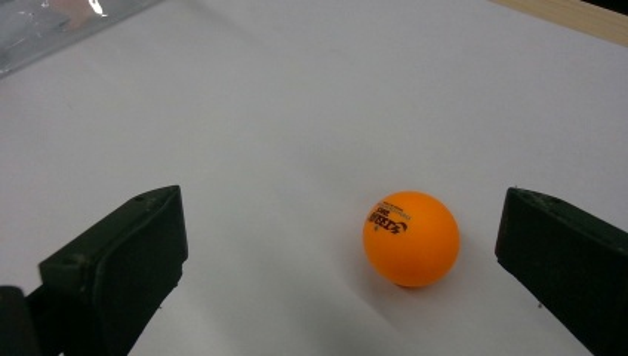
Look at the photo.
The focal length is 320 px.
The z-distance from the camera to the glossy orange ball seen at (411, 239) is 0.120 m.
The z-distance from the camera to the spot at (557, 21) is 0.274 m.
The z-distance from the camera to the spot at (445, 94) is 0.211 m.
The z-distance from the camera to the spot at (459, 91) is 0.212 m.
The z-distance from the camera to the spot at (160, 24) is 0.271 m.
